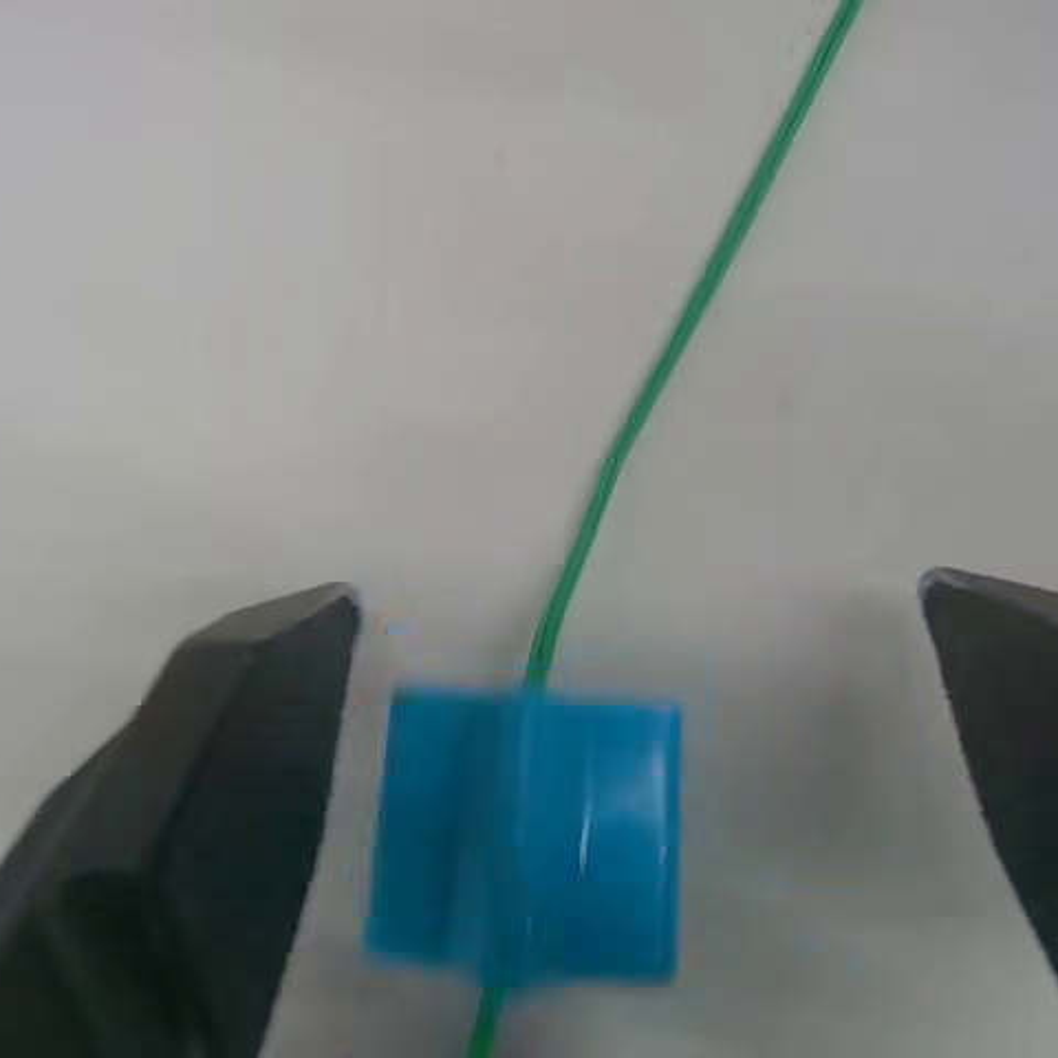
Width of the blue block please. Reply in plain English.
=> I'd say 3.2 cm.
